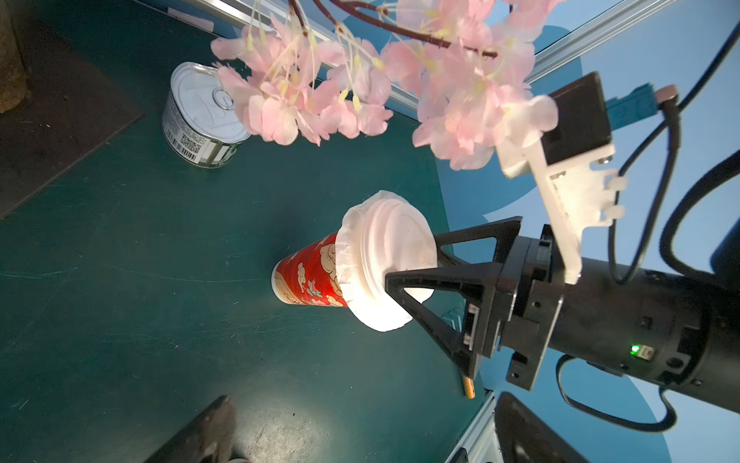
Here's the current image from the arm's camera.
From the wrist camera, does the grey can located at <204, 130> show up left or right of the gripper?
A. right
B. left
B
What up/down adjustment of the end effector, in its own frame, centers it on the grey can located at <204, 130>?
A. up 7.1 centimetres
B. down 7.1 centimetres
A
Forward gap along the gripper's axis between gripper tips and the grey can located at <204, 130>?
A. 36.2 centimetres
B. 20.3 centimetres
B
